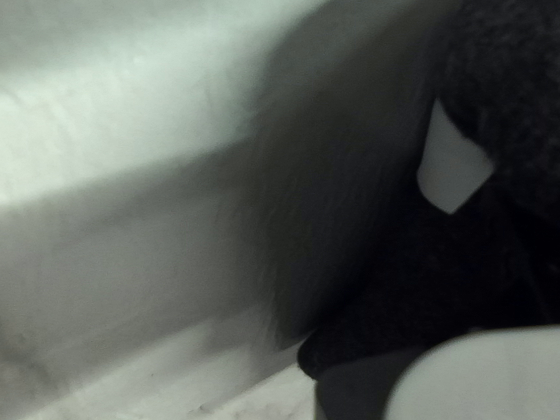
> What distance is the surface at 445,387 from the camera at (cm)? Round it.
Somewhere near 7 centimetres.
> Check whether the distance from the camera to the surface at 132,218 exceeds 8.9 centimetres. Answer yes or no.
Yes.
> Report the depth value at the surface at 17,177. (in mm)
That's 131 millimetres.
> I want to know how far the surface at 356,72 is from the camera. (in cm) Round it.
About 17 centimetres.
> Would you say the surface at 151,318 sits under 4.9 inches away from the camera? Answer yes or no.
No.
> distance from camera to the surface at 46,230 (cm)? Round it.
Maybe 15 centimetres.
